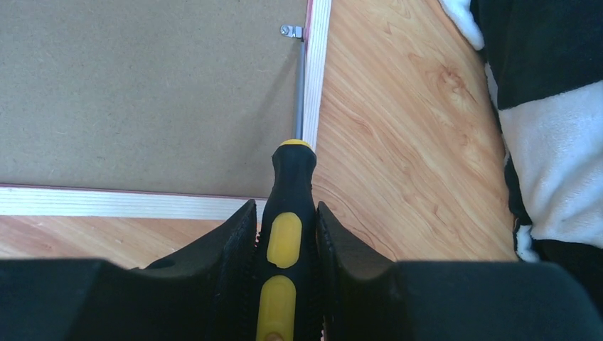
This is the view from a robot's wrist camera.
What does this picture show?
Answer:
A gripper holds a black-and-yellow screwdriver over the edge of a pale-bordered brown panel lying on a wood-look surface, with black and white fabric to the right.
Pixel (x=365, y=258) or the matt brown board at (x=142, y=92): which one is farther away from the camera?
Answer:
the matt brown board at (x=142, y=92)
So how far away from us is pixel (x=372, y=174) in this picture? Measure in cm.
Answer:
25.9 centimeters
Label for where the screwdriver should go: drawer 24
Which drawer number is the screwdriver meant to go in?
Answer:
It is meant to go in drawer 24.
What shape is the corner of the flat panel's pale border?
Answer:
A right angle
What's the z-distance of the black-and-yellow screwdriver at (x=291, y=177) from the camera? Measure in cm.
Answer:
13.5 centimeters
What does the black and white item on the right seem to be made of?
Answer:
It seems to be made of soft, fluffy fabric.
